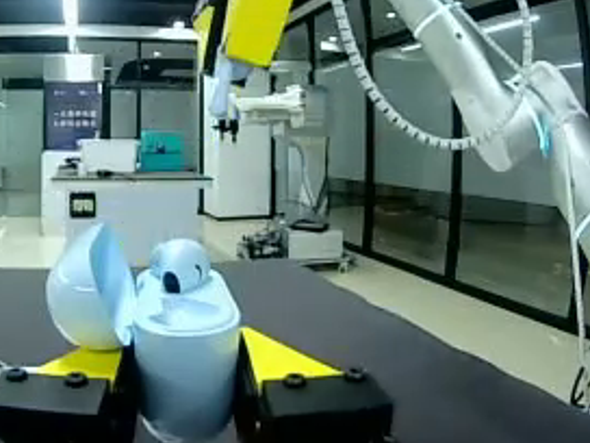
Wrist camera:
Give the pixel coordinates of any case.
(x=189, y=374)
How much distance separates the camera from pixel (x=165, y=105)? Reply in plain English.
About 15.4ft.
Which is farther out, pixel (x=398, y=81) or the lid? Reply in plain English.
I think pixel (x=398, y=81).
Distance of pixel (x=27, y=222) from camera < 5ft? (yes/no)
No.
